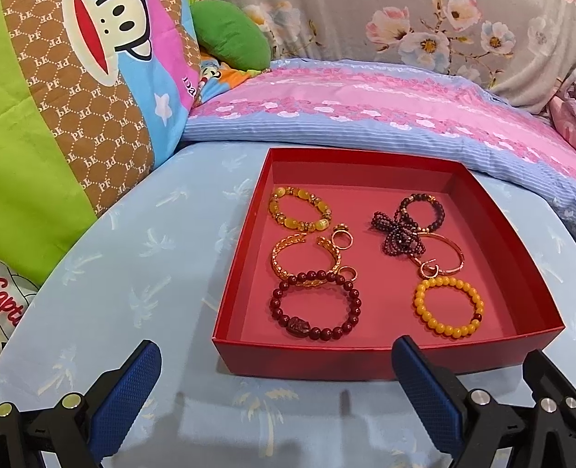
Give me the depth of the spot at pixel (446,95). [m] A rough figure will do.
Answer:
The camera is 0.72m from the spot at pixel (446,95).
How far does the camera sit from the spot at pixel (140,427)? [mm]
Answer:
Its depth is about 135mm.
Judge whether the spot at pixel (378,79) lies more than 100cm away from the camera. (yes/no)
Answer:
no
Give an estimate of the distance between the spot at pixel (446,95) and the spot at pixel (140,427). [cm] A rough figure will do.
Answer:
approx 102cm
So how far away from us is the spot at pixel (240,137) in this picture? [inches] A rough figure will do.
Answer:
It's roughly 18in from the lens.
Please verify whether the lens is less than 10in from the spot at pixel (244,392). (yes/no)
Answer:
yes
